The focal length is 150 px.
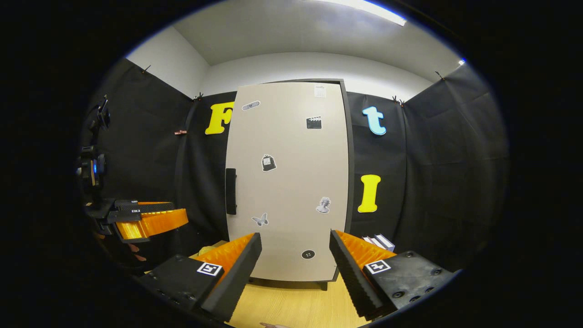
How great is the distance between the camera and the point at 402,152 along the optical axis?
0.863m

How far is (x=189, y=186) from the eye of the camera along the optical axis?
0.904m

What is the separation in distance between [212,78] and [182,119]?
638mm

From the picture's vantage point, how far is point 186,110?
3.059 feet

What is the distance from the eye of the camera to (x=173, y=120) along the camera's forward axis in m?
0.822

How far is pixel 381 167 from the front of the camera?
2.887 feet

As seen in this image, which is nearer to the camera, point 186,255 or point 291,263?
point 291,263

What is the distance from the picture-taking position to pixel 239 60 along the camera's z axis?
113.1 centimetres

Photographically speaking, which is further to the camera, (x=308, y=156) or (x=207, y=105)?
(x=207, y=105)

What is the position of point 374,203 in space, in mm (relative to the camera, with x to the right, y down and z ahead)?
(563, 280, 870)

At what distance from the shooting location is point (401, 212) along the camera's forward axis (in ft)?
2.691

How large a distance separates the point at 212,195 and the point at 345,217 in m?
0.881

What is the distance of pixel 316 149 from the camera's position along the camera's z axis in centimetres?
37.5

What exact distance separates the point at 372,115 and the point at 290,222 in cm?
102.2

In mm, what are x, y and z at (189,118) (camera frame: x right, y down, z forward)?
(-881, -478, 959)

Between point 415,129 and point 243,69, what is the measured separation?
163.0cm

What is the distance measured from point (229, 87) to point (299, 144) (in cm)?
117.2

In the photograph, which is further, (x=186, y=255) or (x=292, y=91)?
(x=186, y=255)

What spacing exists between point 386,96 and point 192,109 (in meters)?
1.692

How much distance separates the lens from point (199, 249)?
2.872 feet

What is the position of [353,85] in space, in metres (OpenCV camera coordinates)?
(0.520, -0.786, 0.986)
